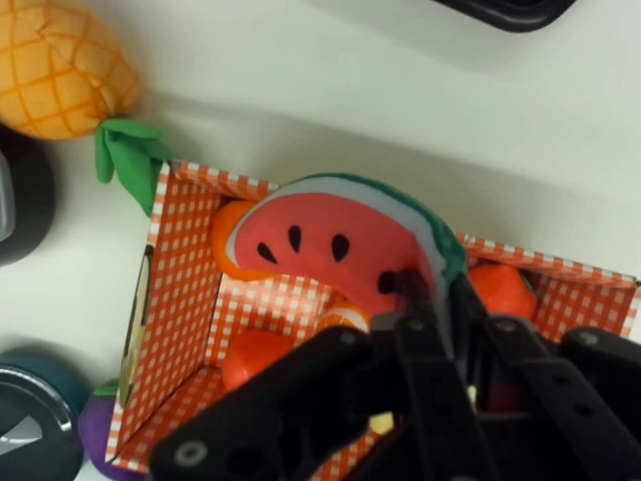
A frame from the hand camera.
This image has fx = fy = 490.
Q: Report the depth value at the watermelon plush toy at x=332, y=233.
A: 179mm
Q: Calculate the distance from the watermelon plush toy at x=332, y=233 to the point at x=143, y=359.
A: 158mm
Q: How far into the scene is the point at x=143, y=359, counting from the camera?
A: 278mm
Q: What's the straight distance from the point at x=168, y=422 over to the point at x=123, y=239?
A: 136mm
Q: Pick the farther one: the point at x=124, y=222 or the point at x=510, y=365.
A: the point at x=124, y=222
